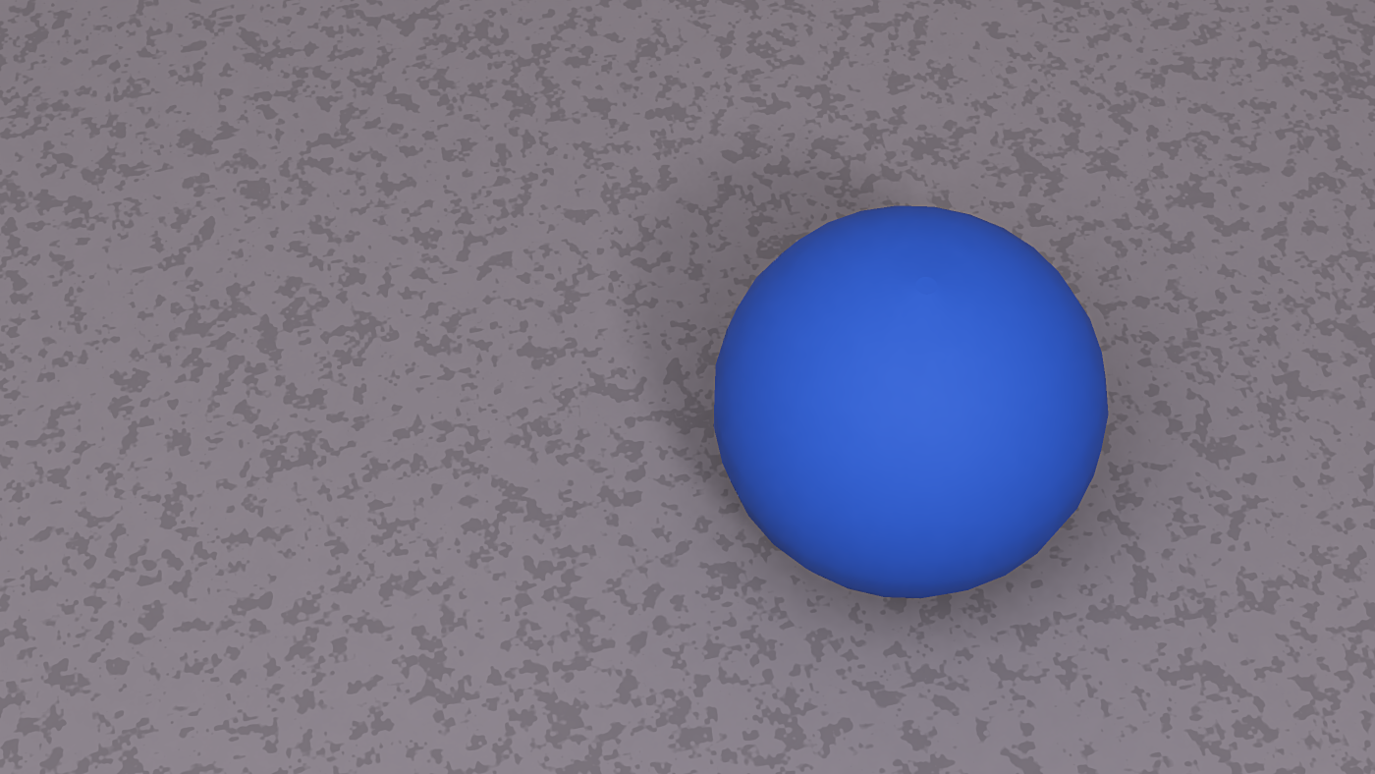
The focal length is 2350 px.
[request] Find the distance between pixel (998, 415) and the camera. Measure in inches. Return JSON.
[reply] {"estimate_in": 12.3}
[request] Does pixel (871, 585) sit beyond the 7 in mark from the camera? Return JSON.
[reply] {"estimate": true}
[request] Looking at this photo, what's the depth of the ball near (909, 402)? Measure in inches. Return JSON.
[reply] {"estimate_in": 12.3}
